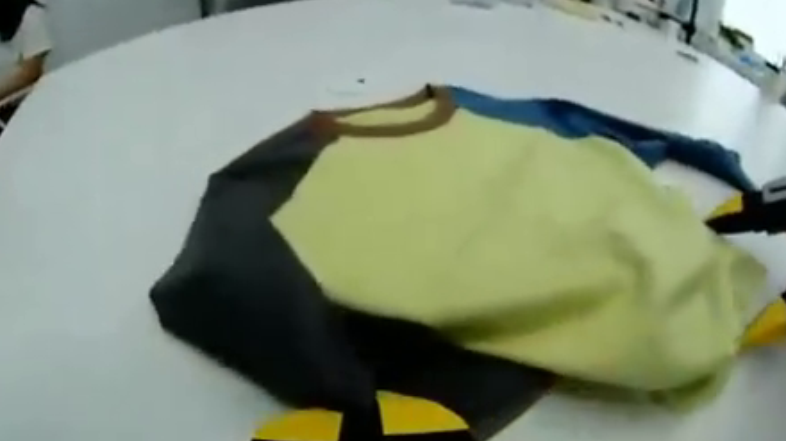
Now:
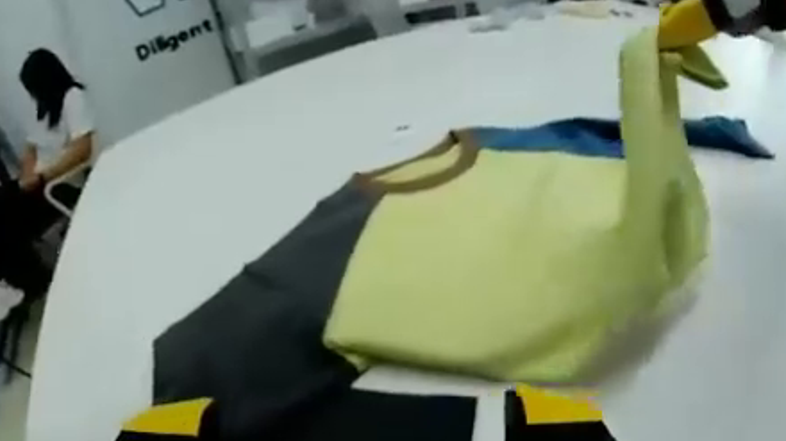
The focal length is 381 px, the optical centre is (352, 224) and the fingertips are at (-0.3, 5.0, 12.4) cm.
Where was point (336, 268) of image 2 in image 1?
[277, 202]
